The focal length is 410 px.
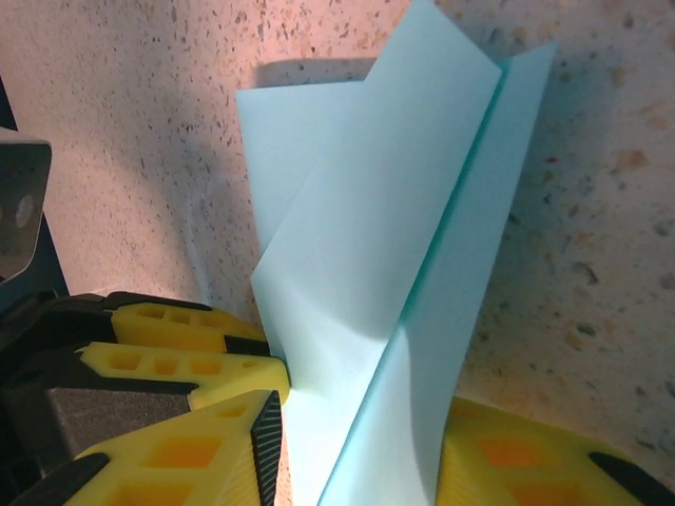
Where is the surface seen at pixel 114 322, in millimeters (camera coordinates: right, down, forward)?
(-80, 23, 145)

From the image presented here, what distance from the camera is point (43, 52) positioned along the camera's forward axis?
0.972 ft

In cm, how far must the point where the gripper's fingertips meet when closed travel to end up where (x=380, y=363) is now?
1.8

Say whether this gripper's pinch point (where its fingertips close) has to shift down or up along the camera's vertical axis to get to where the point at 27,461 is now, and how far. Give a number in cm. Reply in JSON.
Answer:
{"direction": "down", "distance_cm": 2.0}

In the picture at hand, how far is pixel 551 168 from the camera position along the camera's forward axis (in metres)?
0.070

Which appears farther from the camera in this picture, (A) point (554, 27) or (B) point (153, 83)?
(B) point (153, 83)

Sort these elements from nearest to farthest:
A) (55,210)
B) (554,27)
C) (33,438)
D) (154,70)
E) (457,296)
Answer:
(554,27), (457,296), (33,438), (154,70), (55,210)

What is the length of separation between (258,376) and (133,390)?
0.037 m

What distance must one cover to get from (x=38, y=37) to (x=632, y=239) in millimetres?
383

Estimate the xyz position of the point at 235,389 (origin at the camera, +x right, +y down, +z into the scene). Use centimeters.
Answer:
(-3.1, 3.9, 12.2)

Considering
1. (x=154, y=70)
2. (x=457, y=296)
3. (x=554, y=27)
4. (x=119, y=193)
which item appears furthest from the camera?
(x=119, y=193)

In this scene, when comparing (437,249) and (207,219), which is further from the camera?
(207,219)

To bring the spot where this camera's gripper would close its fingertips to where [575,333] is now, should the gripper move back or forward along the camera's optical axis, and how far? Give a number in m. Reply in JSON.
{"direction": "back", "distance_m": 0.018}

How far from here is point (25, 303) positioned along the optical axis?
0.525ft

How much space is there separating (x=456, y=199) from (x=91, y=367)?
0.106 meters

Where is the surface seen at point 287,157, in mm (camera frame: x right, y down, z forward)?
(-15, -29, 120)

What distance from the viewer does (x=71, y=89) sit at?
0.884ft

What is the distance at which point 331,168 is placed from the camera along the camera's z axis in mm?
102

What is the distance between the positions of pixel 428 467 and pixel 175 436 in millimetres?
46

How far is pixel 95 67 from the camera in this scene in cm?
22.4

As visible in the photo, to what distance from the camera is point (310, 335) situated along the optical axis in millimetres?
128

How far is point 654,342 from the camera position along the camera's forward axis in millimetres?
66

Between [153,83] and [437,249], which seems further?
[153,83]

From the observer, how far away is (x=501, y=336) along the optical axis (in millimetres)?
86

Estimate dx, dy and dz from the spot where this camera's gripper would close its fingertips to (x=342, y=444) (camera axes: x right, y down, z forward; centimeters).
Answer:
(0.0, 2.5, 3.7)

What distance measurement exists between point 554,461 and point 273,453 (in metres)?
0.056

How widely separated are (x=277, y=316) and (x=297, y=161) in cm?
5.3
